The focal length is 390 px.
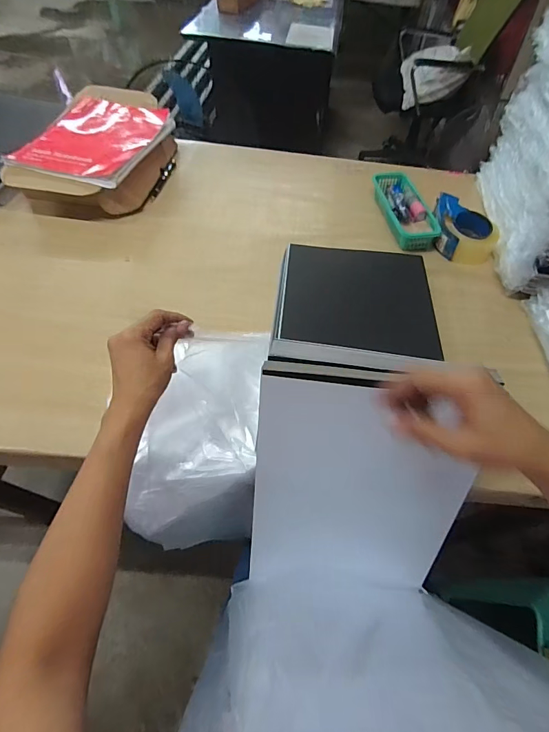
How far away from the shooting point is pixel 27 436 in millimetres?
588

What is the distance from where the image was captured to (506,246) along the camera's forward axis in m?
0.680

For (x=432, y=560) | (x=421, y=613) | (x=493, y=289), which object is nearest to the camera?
(x=421, y=613)

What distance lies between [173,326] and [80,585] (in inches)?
10.26

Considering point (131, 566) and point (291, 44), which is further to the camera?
point (291, 44)

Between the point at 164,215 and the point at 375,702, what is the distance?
0.865 meters

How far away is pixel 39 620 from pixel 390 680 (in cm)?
28.5

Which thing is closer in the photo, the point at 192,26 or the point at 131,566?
the point at 131,566

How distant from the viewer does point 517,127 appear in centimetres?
72.1

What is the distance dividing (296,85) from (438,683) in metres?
2.688

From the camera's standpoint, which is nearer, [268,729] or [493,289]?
[268,729]

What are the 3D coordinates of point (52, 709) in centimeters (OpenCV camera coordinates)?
(-15.7, 24.7, 32.2)

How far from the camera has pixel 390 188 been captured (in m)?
0.869

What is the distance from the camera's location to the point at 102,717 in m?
1.162

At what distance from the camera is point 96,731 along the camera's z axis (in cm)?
114.9

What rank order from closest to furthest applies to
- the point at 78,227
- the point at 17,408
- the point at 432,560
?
the point at 432,560 < the point at 17,408 < the point at 78,227

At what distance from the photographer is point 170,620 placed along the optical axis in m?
1.298

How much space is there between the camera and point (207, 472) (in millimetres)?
512

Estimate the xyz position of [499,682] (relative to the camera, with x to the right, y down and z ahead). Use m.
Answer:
(0.181, 0.248, 0.302)

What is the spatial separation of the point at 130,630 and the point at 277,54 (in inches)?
107.22

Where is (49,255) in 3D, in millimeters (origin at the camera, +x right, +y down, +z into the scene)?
(-419, -219, 785)

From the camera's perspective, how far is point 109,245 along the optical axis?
78.8cm

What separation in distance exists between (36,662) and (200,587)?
1129 millimetres
